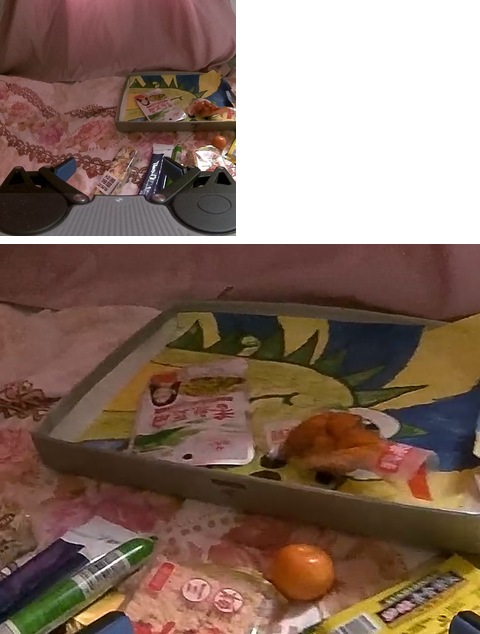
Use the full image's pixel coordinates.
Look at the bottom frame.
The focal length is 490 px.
Query: Let me know the depth of the small round orange fruit near (x=302, y=571). (in m)
Result: 0.254 m
Query: what is distance of the surface at (x=166, y=340) to the camera
(in m)
Result: 0.528 m
Query: Guess how far the black label near (x=422, y=596) is from the lens. (in m)
Result: 0.236 m
Query: Work out whether the green tube-shaped snack near (x=71, y=597) or the surface at (x=266, y=425) is the more distant one.
Result: the surface at (x=266, y=425)
Query: Estimate the camera's range to the surface at (x=26, y=392). (in m)
Result: 0.446 m
Query: Of the surface at (x=433, y=425) and the surface at (x=366, y=496), which sits deeper in the scene?
Result: the surface at (x=433, y=425)
Query: Let me know the depth of the surface at (x=360, y=624). (in m)
Result: 0.232 m
Query: depth of the surface at (x=328, y=365)
(in m)
Result: 0.452 m
